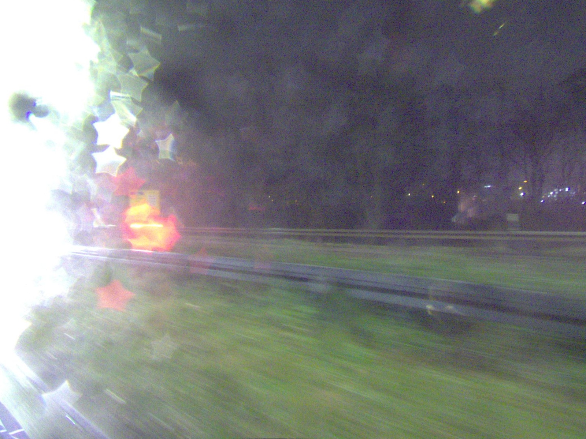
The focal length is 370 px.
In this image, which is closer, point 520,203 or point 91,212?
point 520,203

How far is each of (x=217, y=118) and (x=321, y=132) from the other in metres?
0.73

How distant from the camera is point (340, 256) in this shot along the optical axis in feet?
15.3

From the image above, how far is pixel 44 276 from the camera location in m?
8.10

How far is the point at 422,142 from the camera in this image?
17555 millimetres

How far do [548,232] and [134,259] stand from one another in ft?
40.5

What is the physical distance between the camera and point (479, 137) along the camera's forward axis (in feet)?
115

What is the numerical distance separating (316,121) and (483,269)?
1907mm

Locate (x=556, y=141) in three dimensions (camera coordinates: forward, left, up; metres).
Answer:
(29.51, -20.53, 5.94)

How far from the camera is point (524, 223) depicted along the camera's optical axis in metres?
14.5

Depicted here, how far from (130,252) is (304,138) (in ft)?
18.0

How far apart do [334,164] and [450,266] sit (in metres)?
18.5

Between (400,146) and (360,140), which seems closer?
(400,146)

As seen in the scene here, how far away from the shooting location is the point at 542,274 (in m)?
3.06

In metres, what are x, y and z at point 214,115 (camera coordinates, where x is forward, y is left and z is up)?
(2.16, 0.47, 0.60)

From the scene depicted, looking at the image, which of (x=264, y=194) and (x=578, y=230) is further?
(x=264, y=194)

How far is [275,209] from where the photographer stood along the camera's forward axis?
24235 mm

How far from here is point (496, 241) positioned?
15.3 metres

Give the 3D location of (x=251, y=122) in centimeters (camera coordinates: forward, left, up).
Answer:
(217, 25, 56)

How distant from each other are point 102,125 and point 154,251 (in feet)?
15.0

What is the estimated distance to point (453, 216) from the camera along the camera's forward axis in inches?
1543

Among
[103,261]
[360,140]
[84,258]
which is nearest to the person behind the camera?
[103,261]

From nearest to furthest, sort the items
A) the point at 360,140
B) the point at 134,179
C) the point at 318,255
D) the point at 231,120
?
the point at 134,179 → the point at 231,120 → the point at 318,255 → the point at 360,140
